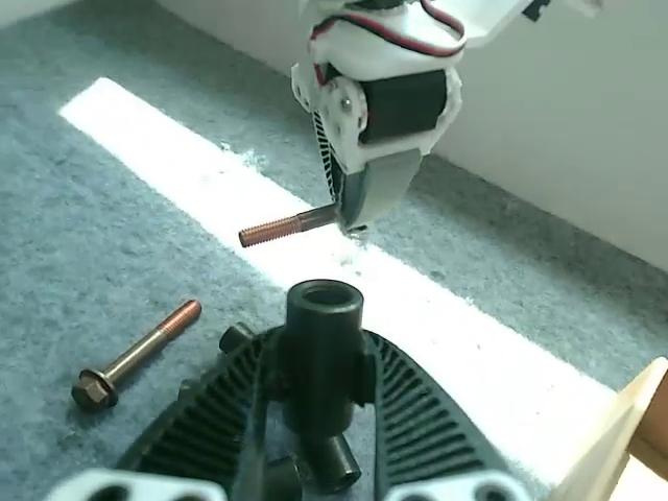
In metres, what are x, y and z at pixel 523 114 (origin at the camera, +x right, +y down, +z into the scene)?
(0.160, -0.123, 0.425)

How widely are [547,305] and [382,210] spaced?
19.8cm

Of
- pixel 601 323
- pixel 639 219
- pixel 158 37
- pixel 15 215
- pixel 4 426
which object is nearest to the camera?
pixel 4 426

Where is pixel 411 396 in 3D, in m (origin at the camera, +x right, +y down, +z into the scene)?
(0.014, 0.030, 0.098)

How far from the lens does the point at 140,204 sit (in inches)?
12.48

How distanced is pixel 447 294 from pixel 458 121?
0.214 metres

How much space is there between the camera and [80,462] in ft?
0.623

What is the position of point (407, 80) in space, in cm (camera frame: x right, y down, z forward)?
(1.9, -5.4, 14.9)

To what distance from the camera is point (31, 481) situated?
18.0 cm

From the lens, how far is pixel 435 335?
0.289 meters

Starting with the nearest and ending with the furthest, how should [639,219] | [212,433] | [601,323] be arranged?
[212,433], [601,323], [639,219]

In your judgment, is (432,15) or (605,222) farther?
(605,222)

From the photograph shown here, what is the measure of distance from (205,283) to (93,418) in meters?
0.094

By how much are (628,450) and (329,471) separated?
17.0 cm

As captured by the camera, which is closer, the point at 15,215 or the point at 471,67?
the point at 15,215

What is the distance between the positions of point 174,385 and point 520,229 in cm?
31.0

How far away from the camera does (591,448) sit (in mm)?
225

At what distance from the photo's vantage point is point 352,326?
114 mm

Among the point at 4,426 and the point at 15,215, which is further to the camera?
the point at 15,215

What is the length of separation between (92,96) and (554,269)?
1.357 feet

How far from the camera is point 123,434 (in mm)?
202

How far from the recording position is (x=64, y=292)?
9.81 inches

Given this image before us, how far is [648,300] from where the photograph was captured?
0.374 metres
